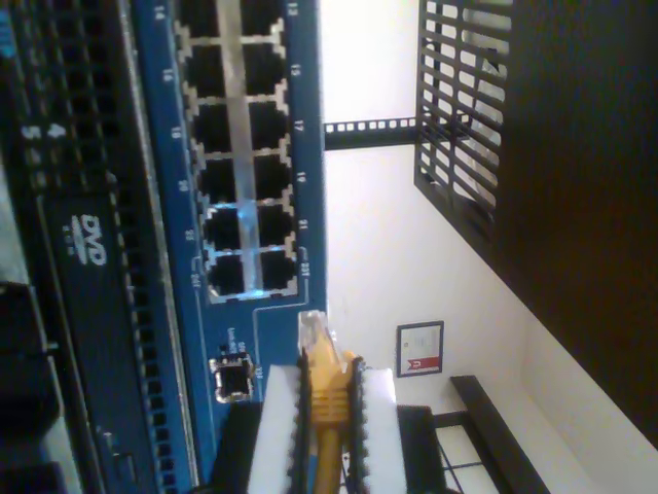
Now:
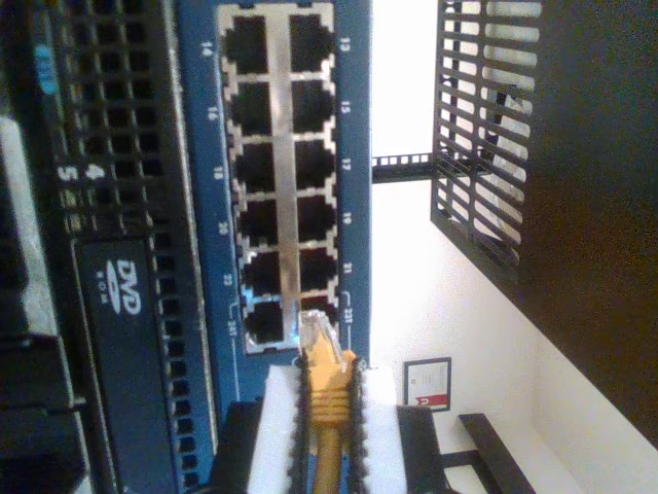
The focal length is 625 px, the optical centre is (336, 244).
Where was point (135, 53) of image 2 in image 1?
[89, 17]
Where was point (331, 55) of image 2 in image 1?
[280, 19]
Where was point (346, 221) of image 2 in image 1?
[301, 180]
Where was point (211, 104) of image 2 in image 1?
[166, 66]
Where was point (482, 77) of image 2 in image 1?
[462, 41]
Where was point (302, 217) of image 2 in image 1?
[259, 176]
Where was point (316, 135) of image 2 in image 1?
[268, 97]
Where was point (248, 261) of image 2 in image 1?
[208, 217]
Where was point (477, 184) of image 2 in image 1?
[457, 148]
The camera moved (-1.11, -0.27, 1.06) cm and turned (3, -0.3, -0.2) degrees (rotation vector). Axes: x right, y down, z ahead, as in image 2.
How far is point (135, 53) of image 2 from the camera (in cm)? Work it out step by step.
Match in image 1: (89, 17)
Lens distortion: small
Corrected for the turn = (89, 17) rotated by (-3, 0.3, 0.2) degrees = (98, 53)
Disparity in x = 98 - 135 = -37 px
Pixels from centre = 98 - 336 = -238 px
Depth = (focal length · move right - pixels from centre · move ahead) / disparity = (625 · (-1.11) - (-238) · 1.06) / (-37) = (-693.75 - (-252.28)) / (-37) = -441.47 / (-37) = 11.9 cm
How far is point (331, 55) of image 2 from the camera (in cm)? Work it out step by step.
Match in image 1: (280, 19)
Lens distortion: small
Corrected for the turn = (280, 19) rotated by (-3, 0.3, 0.2) degrees = (285, 55)
Disparity in x = 285 - 331 = -46 px
Pixels from centre = 285 - 336 = -51 px
Depth = (focal length · move right - pixels from centre · move ahead) / disparity = (625 · (-1.11) - (-51) · 1.06) / (-46) = (-693.75 - (-54.06)) / (-46) = -639.69 / (-46) = 13.9 cm
